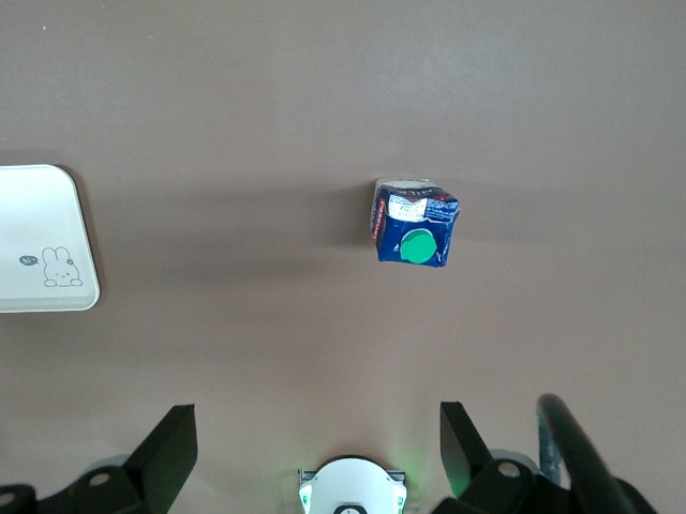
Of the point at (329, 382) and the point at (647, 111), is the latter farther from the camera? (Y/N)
N
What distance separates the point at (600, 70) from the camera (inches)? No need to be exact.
Approximately 20 inches
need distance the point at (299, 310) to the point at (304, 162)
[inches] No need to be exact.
Approximately 9 inches
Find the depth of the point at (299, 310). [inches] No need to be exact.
Approximately 25 inches
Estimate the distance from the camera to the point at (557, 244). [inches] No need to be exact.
Approximately 23 inches
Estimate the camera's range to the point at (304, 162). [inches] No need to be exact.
Approximately 22 inches
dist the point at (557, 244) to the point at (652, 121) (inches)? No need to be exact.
Approximately 8 inches
